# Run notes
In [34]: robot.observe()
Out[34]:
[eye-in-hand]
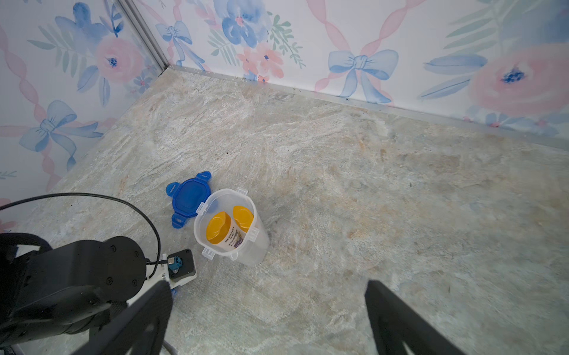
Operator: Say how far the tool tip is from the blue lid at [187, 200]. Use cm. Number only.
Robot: 38.5
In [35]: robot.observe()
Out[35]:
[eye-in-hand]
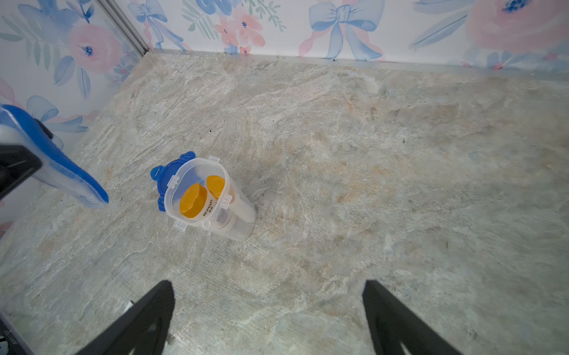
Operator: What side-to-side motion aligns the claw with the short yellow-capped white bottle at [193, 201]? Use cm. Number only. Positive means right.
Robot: -10.3
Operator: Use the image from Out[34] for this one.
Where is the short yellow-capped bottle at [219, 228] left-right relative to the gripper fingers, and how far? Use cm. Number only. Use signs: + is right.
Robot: -7.2
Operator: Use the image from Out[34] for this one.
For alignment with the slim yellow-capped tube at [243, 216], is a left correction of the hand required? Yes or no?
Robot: Yes
